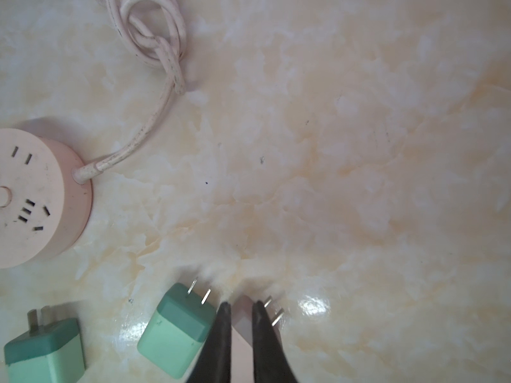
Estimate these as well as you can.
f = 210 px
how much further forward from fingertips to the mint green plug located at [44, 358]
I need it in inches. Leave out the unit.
1
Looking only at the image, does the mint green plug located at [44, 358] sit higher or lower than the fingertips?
lower
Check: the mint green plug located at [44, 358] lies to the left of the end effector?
yes
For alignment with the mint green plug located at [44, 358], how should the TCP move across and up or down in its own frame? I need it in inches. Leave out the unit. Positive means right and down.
(-6, 3)
